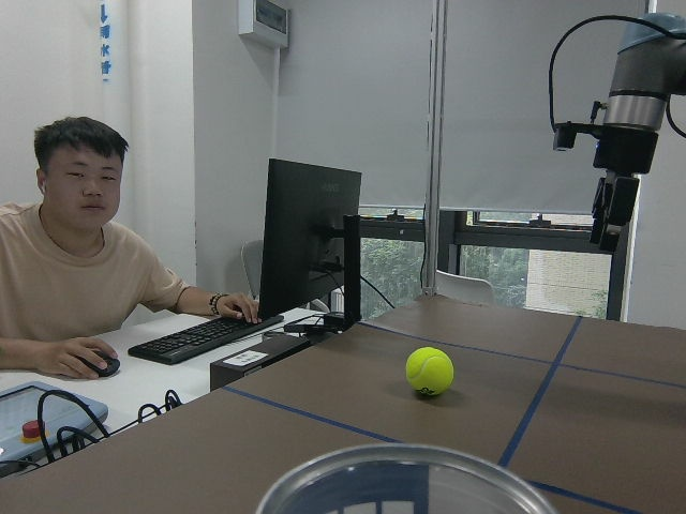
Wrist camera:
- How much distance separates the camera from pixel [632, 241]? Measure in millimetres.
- 2110 mm
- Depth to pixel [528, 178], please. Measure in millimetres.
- 2226 mm
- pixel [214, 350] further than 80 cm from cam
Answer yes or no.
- yes
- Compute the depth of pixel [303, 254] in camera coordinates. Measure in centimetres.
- 111.1 cm
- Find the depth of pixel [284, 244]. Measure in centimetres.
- 102.6 cm
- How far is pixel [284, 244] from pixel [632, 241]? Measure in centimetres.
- 173.3 cm
